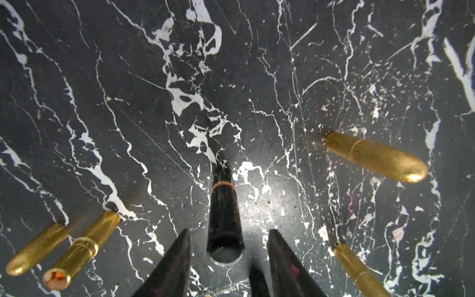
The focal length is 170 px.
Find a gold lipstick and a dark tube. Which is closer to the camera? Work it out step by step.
Gold lipstick: at (58, 276), depth ~ 11.3 cm
Dark tube: at (225, 249), depth ~ 8.7 cm
Depths: 8.7 < 11.3
Closer to the camera: dark tube
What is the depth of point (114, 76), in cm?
13.4
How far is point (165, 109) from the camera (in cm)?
14.3
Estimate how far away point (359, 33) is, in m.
0.14
